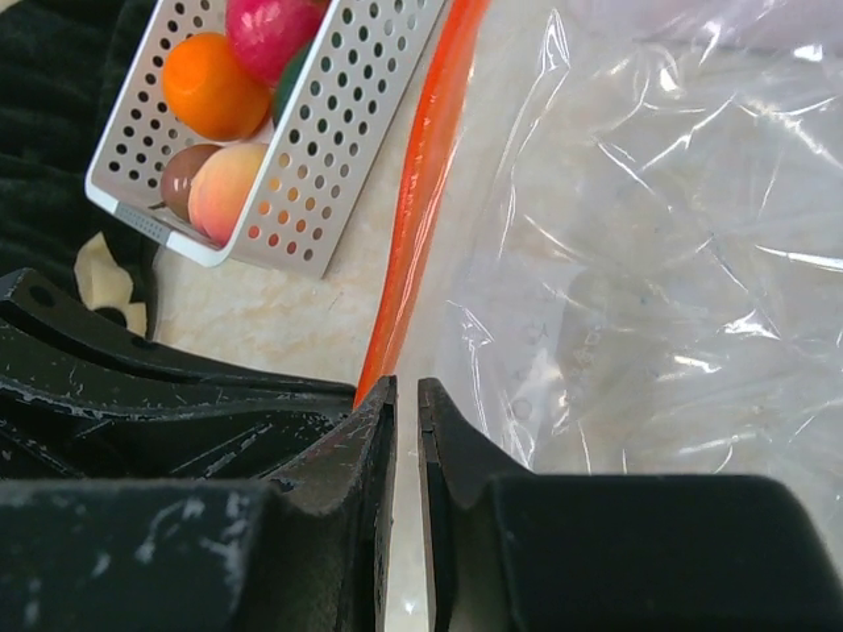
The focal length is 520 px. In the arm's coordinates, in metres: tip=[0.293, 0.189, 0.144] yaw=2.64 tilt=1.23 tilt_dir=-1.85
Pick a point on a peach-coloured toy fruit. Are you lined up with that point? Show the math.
Peach-coloured toy fruit: at (224, 181)
Going straight down, the gripper lands at: (550, 426)
Offset right in the picture ≈ -0.161 m
Offset up in the picture ≈ 0.144 m
Picture right, in the arm's axes = (cos(yaw), sin(yaw)) = (cos(2.64), sin(2.64)) = (-0.877, 0.481)
Picture up, in the arm's axes = (-sin(yaw), cos(yaw)) = (-0.481, -0.877)
Move = offset right × picture right + offset up × picture up = -0.161 × (-0.877, 0.481) + 0.144 × (-0.481, -0.877) = (0.072, -0.204) m
Target = tip + move = (0.293, 0.189) + (0.072, -0.204) = (0.365, -0.015) m
Distance to move = √(0.072² + (-0.204)²) = 0.216 m
Lined up (within 0.02 m)? 0.216 ≥ 0.02, so no
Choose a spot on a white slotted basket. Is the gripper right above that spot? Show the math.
White slotted basket: at (370, 42)
Going straight down, the gripper lands at: (550, 426)
Offset right in the picture ≈ -0.075 m
Offset up in the picture ≈ 0.224 m
Picture right, in the arm's axes = (cos(yaw), sin(yaw)) = (cos(2.64), sin(2.64)) = (-0.877, 0.481)
Picture up, in the arm's axes = (-sin(yaw), cos(yaw)) = (-0.481, -0.877)
Move = offset right × picture right + offset up × picture up = -0.075 × (-0.877, 0.481) + 0.224 × (-0.481, -0.877) = (-0.042, -0.233) m
Target = tip + move = (0.293, 0.189) + (-0.042, -0.233) = (0.251, -0.044) m
Distance to move = √((-0.042)² + (-0.233)²) = 0.237 m
Lined up (within 0.02 m)? 0.237 ≥ 0.02, so no
